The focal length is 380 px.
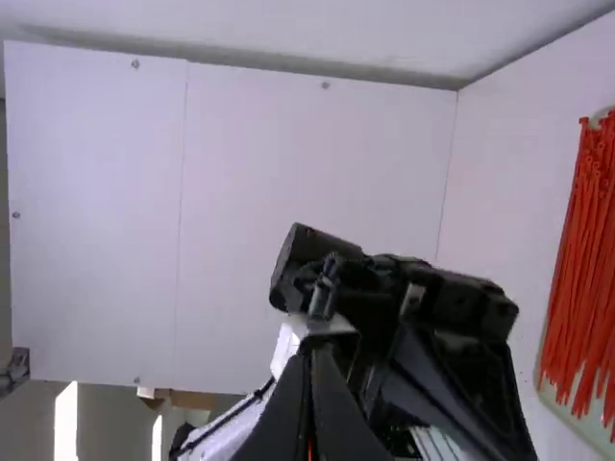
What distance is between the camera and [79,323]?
2.853ft

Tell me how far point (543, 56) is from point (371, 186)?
40.1 centimetres

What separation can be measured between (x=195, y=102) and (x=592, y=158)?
2.364 ft

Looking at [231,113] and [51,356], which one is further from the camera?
[51,356]

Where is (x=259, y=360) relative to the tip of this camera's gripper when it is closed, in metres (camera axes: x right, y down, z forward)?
(-0.118, 0.268, 0.811)

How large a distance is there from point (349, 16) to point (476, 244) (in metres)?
0.461

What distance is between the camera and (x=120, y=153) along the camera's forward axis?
82.2cm

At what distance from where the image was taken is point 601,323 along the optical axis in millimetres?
412

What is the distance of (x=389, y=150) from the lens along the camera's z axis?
0.855m

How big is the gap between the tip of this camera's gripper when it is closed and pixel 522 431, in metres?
0.132

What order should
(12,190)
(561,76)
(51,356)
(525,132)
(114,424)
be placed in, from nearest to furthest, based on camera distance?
(561,76), (525,132), (12,190), (51,356), (114,424)

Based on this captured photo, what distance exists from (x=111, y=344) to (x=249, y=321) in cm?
32.8

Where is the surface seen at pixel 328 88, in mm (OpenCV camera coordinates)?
(43, -322, 830)

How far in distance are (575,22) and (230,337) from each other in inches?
34.06

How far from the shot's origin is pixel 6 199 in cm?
84.6

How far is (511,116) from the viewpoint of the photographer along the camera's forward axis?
634mm

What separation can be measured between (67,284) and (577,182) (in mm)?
983

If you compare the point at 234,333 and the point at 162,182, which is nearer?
the point at 162,182

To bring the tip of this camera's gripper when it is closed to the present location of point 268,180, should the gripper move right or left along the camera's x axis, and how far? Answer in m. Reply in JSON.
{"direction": "left", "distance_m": 0.091}

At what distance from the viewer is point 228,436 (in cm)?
35.3

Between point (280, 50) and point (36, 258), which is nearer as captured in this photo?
point (280, 50)

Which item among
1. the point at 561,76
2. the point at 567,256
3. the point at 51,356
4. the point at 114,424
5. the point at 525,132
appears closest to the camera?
the point at 567,256

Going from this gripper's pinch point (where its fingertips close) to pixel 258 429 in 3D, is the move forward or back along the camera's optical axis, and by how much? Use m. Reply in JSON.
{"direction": "back", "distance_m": 0.037}

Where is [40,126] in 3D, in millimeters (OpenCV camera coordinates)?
(-579, -235, 806)

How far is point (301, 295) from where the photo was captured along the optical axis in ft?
0.706

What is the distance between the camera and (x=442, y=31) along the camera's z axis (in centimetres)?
61.1

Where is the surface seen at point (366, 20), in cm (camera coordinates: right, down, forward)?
(9.3, -34.6, 60.4)
